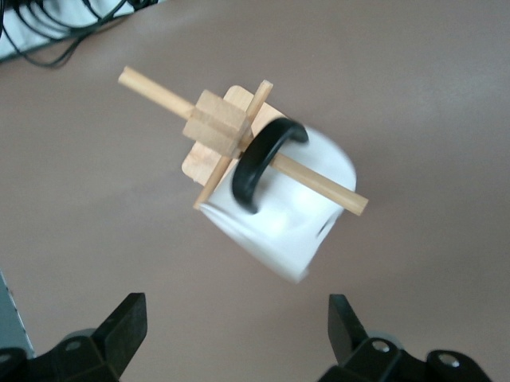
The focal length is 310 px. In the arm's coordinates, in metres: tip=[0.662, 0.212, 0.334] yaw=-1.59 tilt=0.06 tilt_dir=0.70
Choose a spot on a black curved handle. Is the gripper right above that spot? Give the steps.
Black curved handle: pixel (264, 146)
Where the gripper would land: (260, 223)
Error right in the picture ≈ 0.015 m
Error up in the picture ≈ 0.088 m
Picture right, in the arm's axes = (cos(yaw), sin(yaw)) = (cos(-1.59), sin(-1.59)) = (-0.019, -1.000)
Picture up, in the arm's axes = (-sin(yaw), cos(yaw)) = (1.000, -0.019)
Move = error right · picture right + error up · picture up = 0.015 · (-0.019, -1.000) + 0.088 · (1.000, -0.019) = (0.088, -0.017) m
Target = tip + move = (0.662, 0.212) + (0.088, -0.017) = (0.750, 0.195) m
Distance to move = √(0.088² + (-0.017)²) = 0.090 m
Lined up (within 0.02 m)? 0.090 ≥ 0.02, so no
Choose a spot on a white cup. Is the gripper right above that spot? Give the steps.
White cup: pixel (284, 235)
Where the gripper would land: (260, 223)
Error right in the picture ≈ 0.026 m
Error up in the picture ≈ 0.031 m, after correcting for the viewing angle (in raw pixels, the point is below the landing spot)
Picture right, in the arm's axes = (cos(yaw), sin(yaw)) = (cos(-1.59), sin(-1.59)) = (-0.019, -1.000)
Picture up, in the arm's axes = (-sin(yaw), cos(yaw)) = (1.000, -0.019)
Move = error right · picture right + error up · picture up = 0.026 · (-0.019, -1.000) + 0.031 · (1.000, -0.019) = (0.031, -0.027) m
Target = tip + move = (0.662, 0.212) + (0.031, -0.027) = (0.693, 0.185) m
Distance to move = √(0.031² + (-0.027)²) = 0.041 m
Lined up (within 0.02 m)? 0.041 ≥ 0.02, so no
